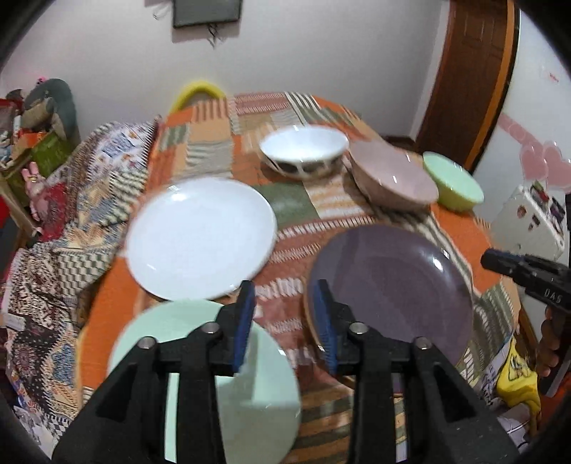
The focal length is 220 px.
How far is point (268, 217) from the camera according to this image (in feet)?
0.891

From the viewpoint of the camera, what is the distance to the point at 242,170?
1.189 ft

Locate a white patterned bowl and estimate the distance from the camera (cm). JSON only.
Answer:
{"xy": [303, 150], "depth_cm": 39.3}

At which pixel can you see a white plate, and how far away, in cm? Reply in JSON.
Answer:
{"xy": [200, 239], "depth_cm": 25.5}

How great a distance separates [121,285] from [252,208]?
0.203 metres

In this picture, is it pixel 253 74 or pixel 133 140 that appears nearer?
pixel 133 140

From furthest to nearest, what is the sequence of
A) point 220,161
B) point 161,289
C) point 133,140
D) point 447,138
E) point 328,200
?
1. point 447,138
2. point 133,140
3. point 220,161
4. point 328,200
5. point 161,289

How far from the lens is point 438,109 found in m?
1.549

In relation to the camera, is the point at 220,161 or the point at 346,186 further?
the point at 220,161

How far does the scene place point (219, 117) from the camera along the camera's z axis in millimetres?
599

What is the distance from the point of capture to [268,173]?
35.4 cm

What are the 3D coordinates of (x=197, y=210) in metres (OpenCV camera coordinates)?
(-0.123, -0.029, 0.286)

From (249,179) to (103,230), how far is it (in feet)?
1.159

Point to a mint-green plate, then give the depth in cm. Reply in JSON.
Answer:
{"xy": [253, 397], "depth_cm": 14.1}

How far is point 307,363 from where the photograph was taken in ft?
0.541

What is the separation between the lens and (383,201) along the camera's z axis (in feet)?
0.891

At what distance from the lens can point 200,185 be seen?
0.310 metres

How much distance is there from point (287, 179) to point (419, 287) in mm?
244

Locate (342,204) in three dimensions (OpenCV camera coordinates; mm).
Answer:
(76, -37, 293)

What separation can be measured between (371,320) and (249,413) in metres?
0.129
